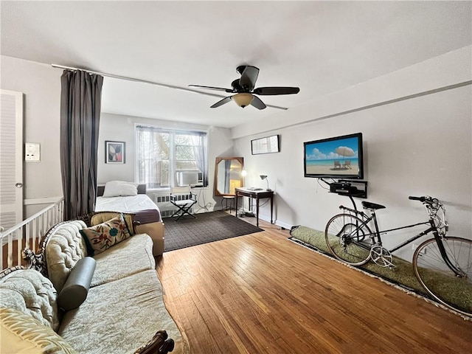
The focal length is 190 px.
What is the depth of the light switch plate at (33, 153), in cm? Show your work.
Edge pixels: (32, 142), (32, 162)
True span: about 20.9 cm
Span in pixels = 162 - 142 = 20 px
Depth = focal length * true span / span in pixels = 190 * 20.9 / 20 = 198.5 cm
